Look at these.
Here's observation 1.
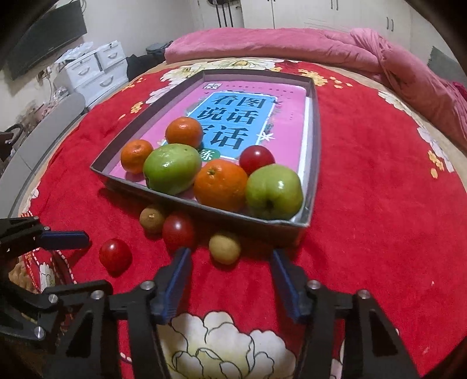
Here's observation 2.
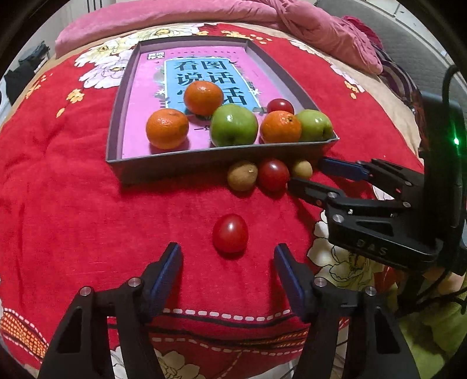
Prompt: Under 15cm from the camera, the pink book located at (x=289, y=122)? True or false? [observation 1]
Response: False.

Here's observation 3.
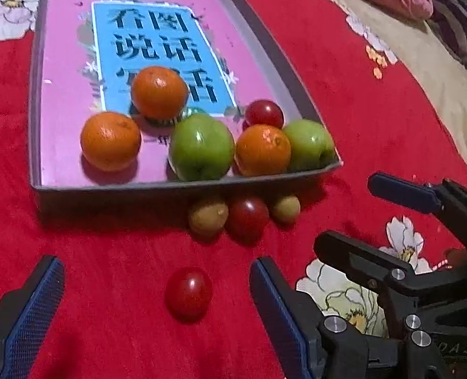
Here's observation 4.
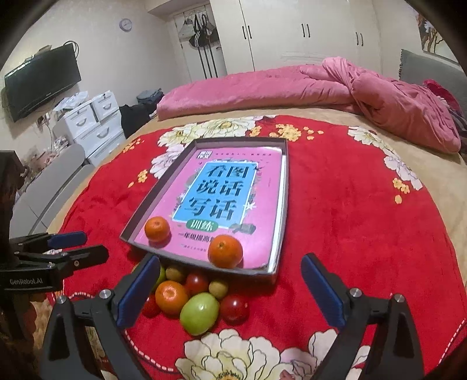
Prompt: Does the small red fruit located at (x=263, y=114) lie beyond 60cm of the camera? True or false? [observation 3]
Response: False.

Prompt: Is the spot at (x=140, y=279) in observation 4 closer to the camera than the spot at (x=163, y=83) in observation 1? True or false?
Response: True.

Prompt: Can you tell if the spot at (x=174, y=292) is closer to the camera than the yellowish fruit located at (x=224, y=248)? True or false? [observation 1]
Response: True.

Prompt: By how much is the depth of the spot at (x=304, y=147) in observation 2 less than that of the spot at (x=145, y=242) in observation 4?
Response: 9.6cm.

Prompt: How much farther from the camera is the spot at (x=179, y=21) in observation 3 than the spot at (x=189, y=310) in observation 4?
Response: 14.6cm.

